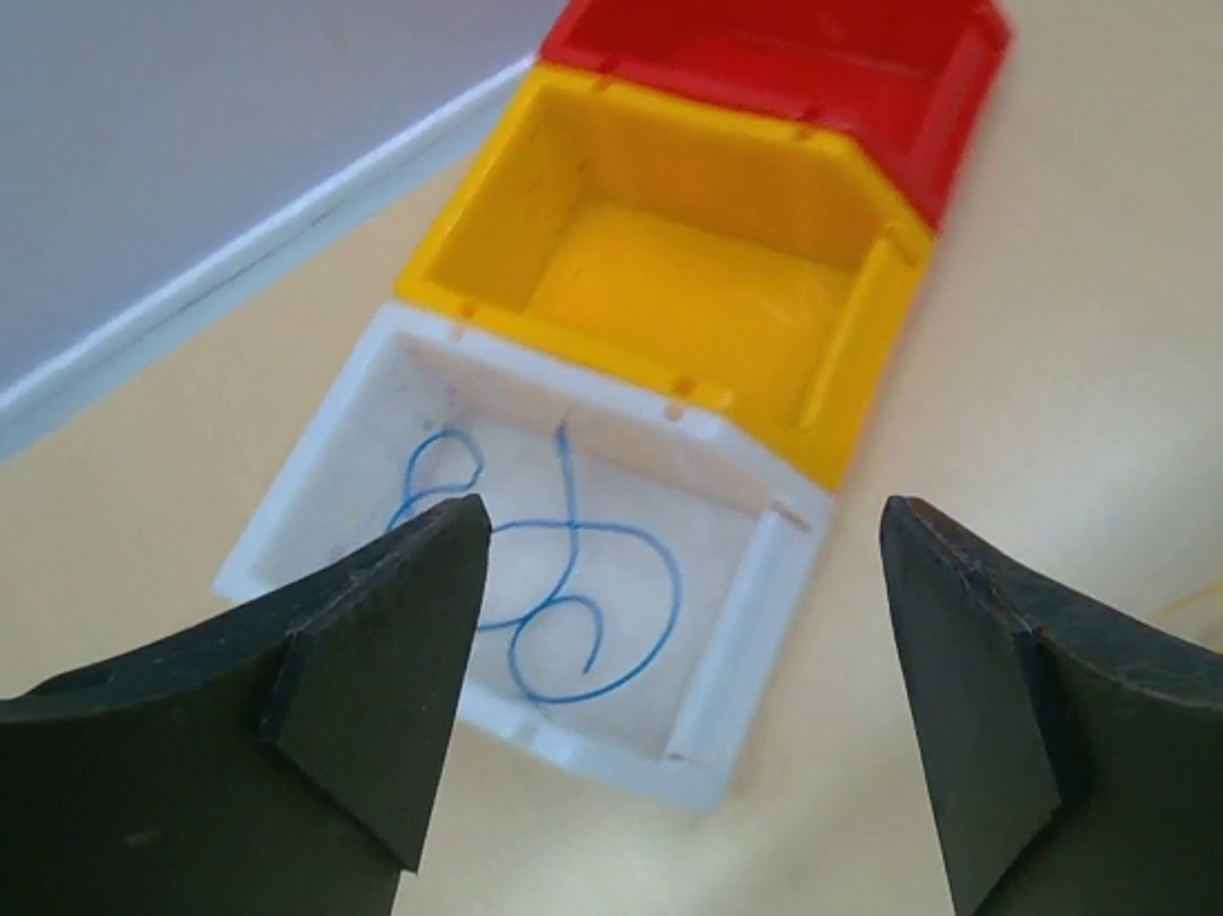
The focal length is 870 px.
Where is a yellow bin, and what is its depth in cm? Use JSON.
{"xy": [719, 259], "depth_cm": 40.4}
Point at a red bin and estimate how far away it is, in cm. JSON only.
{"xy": [848, 21], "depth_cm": 42.3}
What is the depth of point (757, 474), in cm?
30.5
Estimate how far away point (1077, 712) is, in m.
0.073
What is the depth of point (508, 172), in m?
0.357
